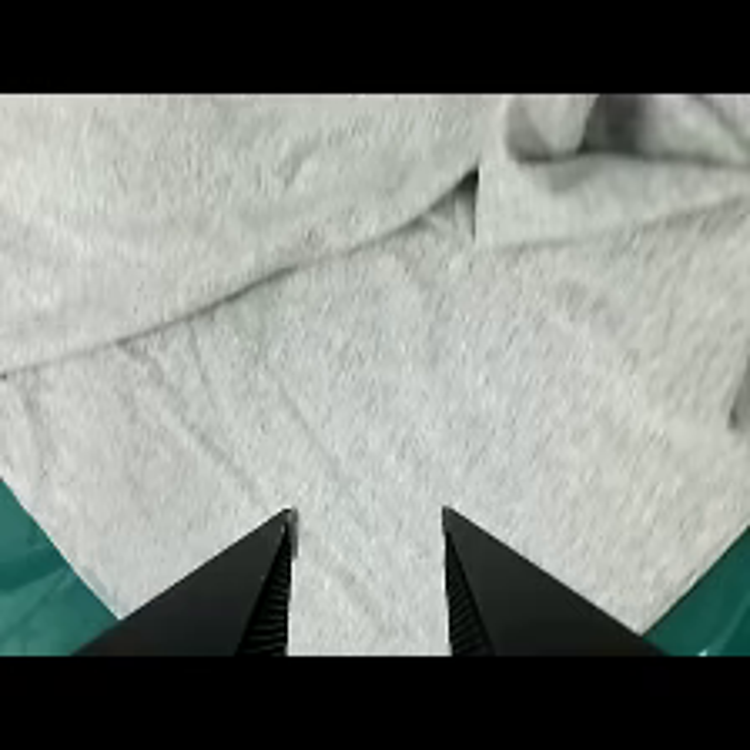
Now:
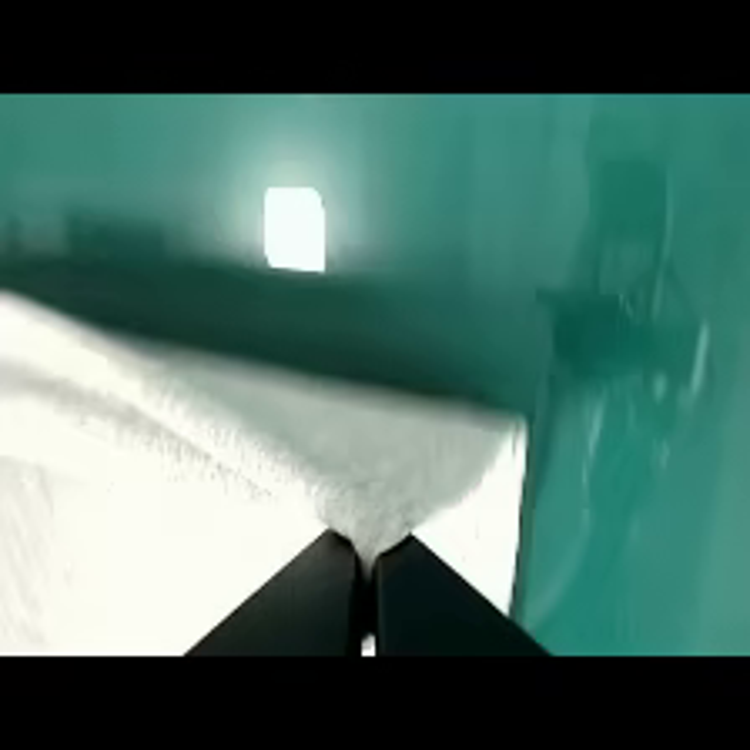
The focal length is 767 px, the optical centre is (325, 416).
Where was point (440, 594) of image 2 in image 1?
on the gripper
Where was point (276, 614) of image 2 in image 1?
on the gripper
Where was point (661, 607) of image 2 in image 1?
out of view
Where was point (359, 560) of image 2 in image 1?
on the gripper
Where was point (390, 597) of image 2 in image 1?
on the gripper
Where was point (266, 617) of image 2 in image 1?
on the gripper
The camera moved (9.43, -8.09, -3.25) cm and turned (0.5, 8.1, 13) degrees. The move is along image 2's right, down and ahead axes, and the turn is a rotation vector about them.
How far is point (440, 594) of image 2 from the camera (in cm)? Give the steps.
In image 1: it moves with the camera, so can't triangulate
Depth: about 12.0 cm
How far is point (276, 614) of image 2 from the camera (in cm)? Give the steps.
In image 1: it moves with the camera, so can't triangulate
Depth: about 11.5 cm
